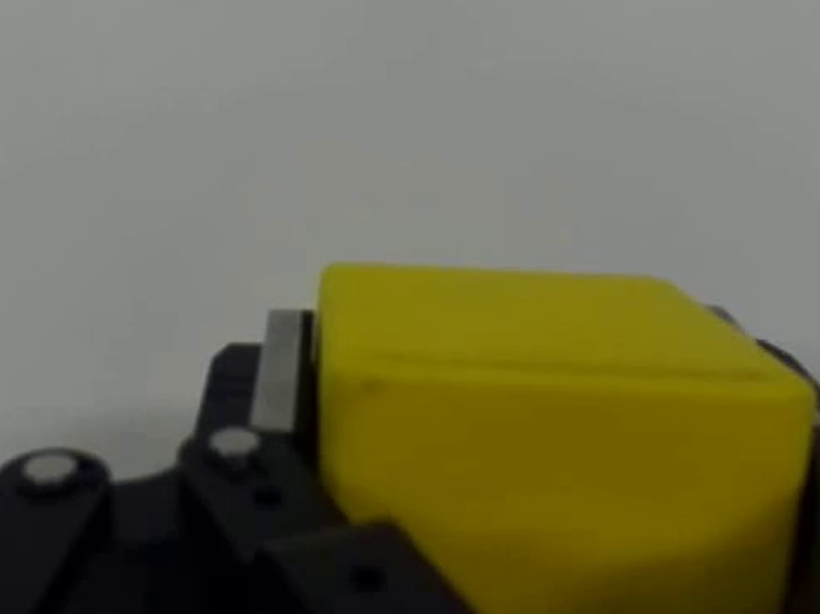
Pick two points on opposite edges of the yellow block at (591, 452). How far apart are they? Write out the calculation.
Physical size ~ 5.2 cm
Edge pixels: (321, 440), (806, 462)
Size in pixels = sqrt((806 - 321)**2 + (462 - 440)**2) = 485 px
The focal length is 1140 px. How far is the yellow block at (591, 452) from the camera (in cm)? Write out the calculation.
Depth = focal length * physical size / size in pixels = 1140 * 5.2 / 485 = 12.2 cm
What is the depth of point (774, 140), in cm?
21.9
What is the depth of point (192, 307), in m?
0.223
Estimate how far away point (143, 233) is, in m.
0.221
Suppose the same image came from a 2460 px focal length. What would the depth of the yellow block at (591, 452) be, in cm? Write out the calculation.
Depth = focal length * physical size / size in pixels = 2460 * 5.2 / 485 = 26.4 cm
